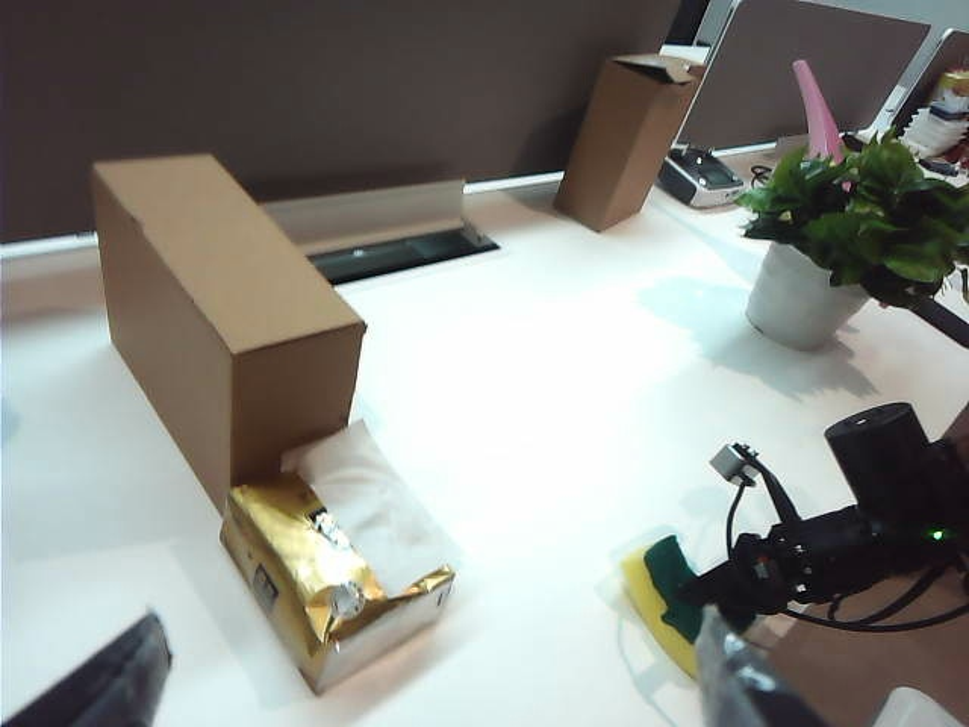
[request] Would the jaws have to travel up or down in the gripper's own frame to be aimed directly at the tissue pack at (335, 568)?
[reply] Down.
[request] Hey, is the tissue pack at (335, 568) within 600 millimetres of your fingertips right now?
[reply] Yes.
